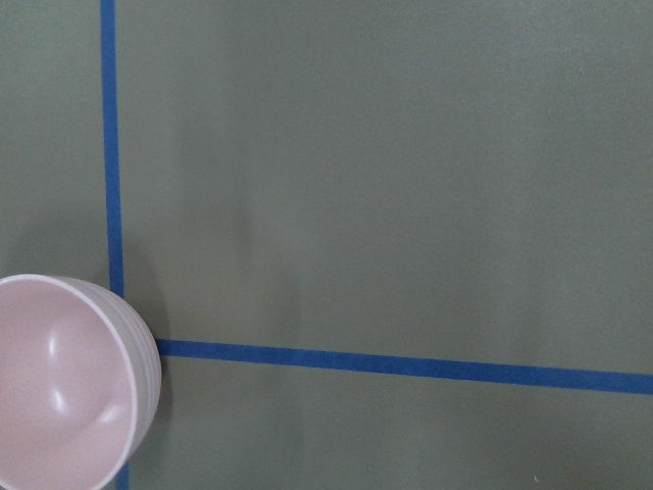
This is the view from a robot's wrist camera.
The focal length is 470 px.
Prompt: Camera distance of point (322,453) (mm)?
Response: 270 mm.

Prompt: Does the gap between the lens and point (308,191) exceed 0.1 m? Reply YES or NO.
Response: YES.

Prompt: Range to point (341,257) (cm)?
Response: 26.0 cm.

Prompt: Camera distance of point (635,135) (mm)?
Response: 223 mm.

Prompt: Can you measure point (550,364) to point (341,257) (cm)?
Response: 12.0 cm.

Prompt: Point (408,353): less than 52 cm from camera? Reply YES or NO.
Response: YES.

